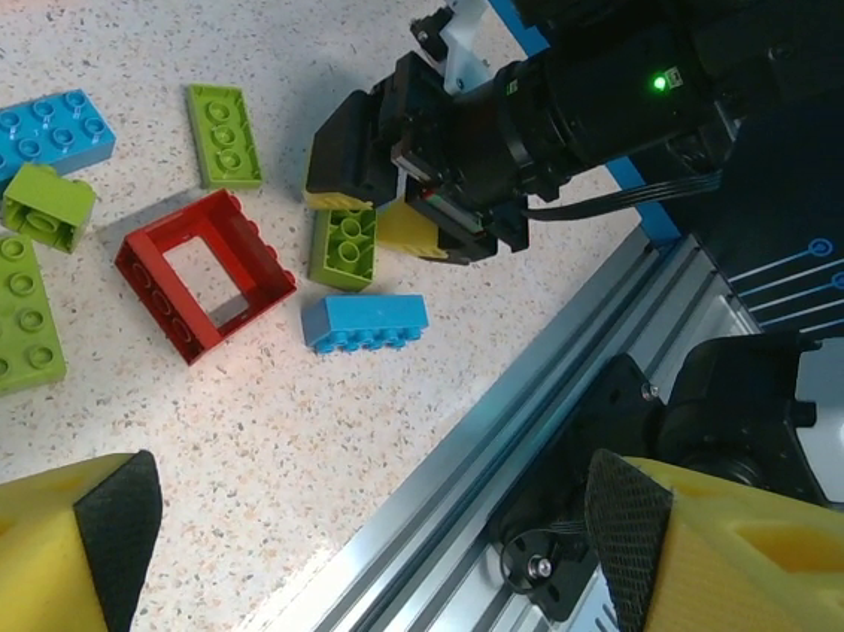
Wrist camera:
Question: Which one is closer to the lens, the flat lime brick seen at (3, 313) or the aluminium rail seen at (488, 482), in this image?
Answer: flat lime brick

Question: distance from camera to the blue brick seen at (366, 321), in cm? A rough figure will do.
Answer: 31

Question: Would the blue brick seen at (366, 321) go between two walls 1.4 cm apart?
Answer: No.

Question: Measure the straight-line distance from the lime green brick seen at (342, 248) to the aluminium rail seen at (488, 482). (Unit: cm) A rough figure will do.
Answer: 17

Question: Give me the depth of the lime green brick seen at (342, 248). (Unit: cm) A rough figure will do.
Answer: 33

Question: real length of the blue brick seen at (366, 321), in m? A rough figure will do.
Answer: 0.07

